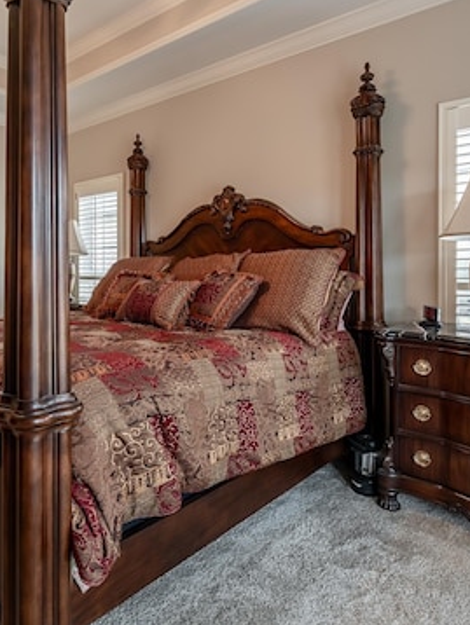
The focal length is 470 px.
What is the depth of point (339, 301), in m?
2.584
